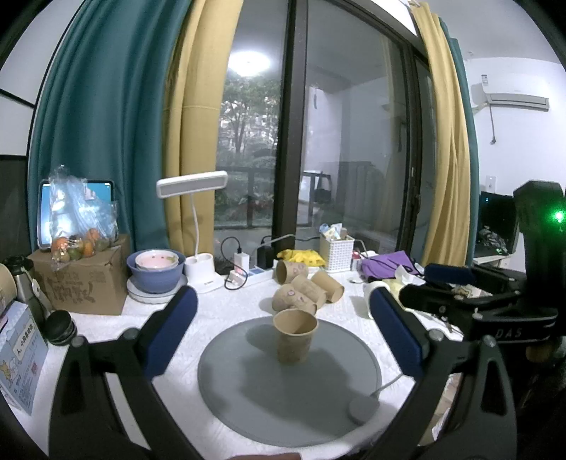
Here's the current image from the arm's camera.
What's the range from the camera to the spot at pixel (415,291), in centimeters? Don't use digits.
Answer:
thirteen centimetres
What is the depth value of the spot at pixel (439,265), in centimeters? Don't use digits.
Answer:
eighteen centimetres
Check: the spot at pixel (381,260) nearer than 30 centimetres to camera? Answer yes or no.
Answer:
no
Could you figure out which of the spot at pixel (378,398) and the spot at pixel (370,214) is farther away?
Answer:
the spot at pixel (370,214)
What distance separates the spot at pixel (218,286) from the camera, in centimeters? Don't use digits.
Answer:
fifty-eight centimetres
